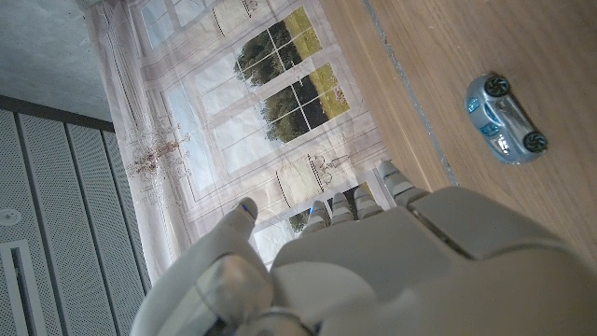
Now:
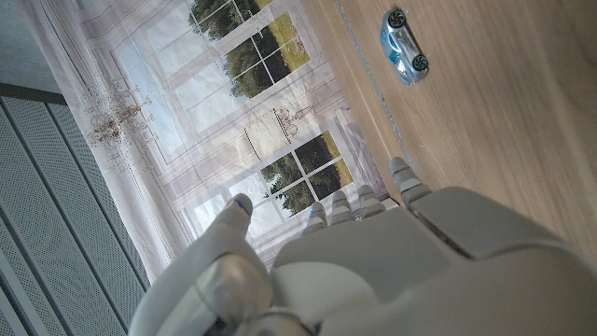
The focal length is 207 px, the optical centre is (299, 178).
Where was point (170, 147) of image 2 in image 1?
[200, 184]
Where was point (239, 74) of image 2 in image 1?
[276, 118]
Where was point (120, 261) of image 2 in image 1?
[136, 290]
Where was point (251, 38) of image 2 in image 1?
[291, 86]
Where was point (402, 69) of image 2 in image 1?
[502, 146]
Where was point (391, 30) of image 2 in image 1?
[488, 98]
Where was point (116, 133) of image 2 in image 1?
[153, 166]
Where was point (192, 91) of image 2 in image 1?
[229, 132]
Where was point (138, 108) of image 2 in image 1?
[177, 145]
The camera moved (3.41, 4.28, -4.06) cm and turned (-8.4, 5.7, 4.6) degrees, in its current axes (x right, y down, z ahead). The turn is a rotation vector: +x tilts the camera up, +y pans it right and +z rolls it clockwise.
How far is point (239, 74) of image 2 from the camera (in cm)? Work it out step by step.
Same point in image 1: (276, 118)
Lens distortion: small, but non-square pixels can throw off triangulation
Depth by eye ≈ 60.1 cm
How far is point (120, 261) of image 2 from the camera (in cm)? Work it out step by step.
Same point in image 1: (136, 290)
Lens distortion: small, but non-square pixels can throw off triangulation
Depth by eye ≈ 113.9 cm
